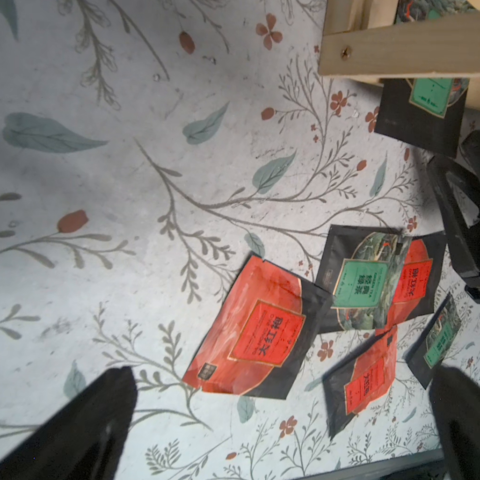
Q1. How far left/right must the TCP travel to sit in line with the orange-red-fronted packet @ [249, 355] (m)?
A1. Left 0.018m

Q2. After going 0.2m forward, am I still short of the orange-red-fronted packet @ [249, 355]? Answer yes or no.
A2. No

